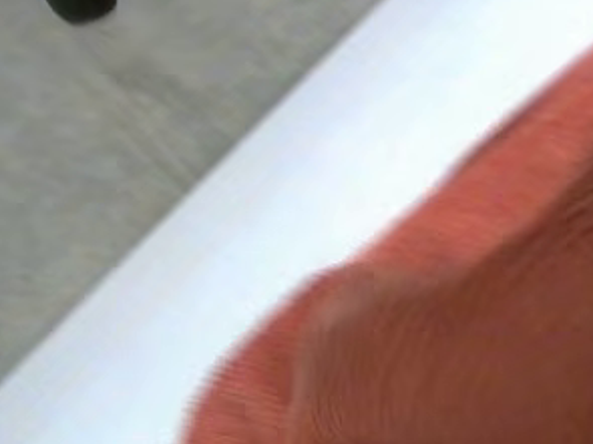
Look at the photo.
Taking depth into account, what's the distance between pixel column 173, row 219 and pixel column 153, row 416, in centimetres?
27.9

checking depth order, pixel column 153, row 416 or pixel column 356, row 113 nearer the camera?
pixel column 153, row 416

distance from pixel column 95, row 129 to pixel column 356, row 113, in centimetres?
24.2

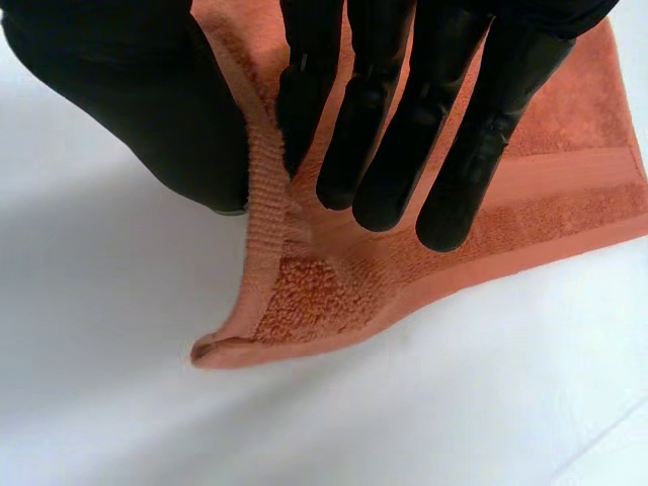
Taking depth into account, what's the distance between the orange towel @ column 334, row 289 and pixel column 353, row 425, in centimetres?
7.3

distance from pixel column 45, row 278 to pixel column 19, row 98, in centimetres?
7.6

